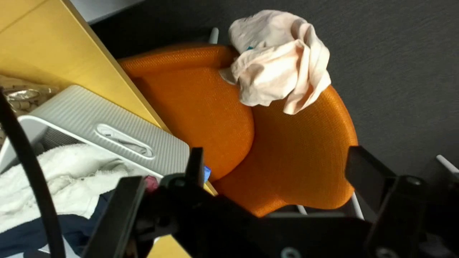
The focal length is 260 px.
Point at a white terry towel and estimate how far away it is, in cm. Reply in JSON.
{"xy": [279, 66], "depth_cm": 46.9}
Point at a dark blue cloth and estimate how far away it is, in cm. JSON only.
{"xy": [23, 238], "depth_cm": 53.2}
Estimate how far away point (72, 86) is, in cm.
49.1
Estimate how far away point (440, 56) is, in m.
1.401
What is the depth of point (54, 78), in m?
0.494
